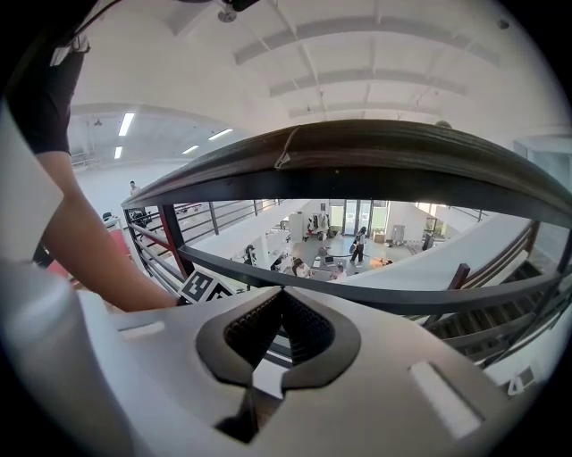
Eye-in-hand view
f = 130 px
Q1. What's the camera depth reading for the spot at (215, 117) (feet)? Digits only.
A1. 4.7

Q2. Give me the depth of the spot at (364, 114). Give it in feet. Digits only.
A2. 9.8

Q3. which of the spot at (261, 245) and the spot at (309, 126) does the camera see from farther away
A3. spot at (261, 245)

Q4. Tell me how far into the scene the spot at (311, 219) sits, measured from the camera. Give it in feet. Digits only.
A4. 20.3

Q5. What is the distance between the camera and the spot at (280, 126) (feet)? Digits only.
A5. 10.0

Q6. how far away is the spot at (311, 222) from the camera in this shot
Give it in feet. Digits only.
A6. 20.3

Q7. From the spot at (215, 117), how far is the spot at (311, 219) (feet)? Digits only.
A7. 17.5

